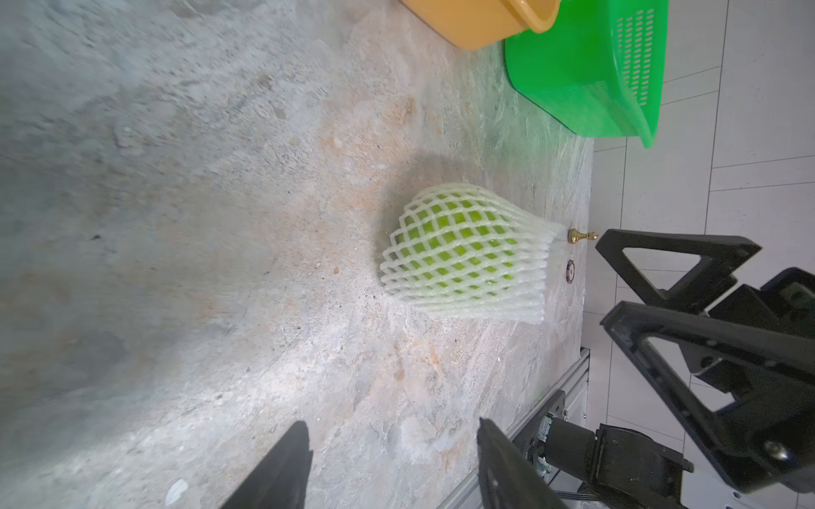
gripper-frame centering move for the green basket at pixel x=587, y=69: Right 16 centimetres / up 12 centimetres.
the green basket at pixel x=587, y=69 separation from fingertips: 29 centimetres.
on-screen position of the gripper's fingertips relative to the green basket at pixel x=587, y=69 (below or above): Below.
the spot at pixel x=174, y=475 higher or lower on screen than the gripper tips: Lower.
